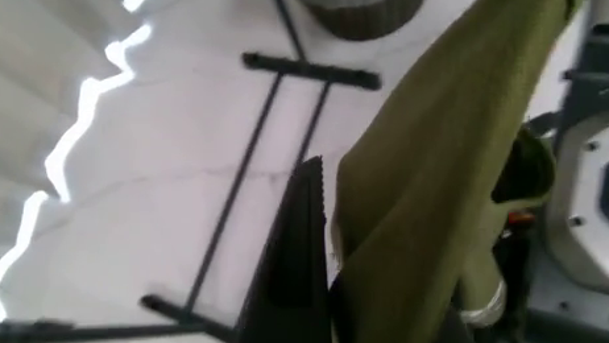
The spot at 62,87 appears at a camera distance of 1231 millimetres.
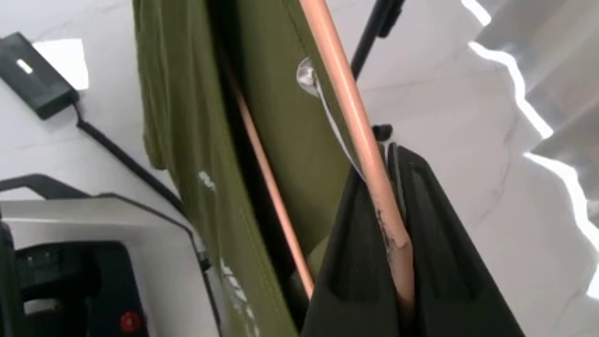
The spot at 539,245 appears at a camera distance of 1152 millimetres.
